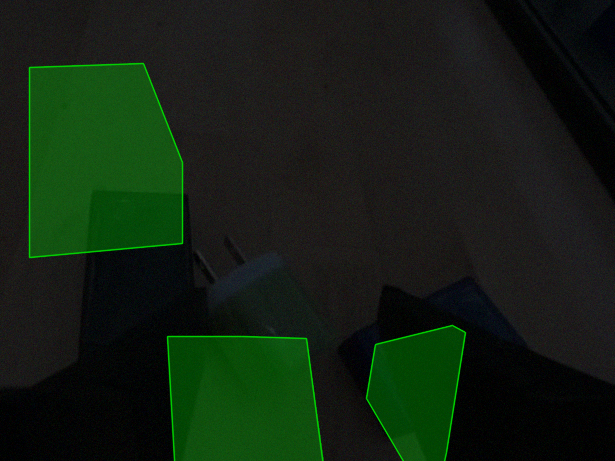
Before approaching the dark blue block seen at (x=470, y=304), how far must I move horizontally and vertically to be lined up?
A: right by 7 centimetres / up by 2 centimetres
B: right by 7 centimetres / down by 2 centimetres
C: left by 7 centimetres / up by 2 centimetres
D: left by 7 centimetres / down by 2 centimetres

B

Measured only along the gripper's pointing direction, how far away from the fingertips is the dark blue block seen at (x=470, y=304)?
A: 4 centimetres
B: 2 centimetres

A

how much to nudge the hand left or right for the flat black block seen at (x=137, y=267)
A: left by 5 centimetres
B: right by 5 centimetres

A

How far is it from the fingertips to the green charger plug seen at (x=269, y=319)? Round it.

2 centimetres

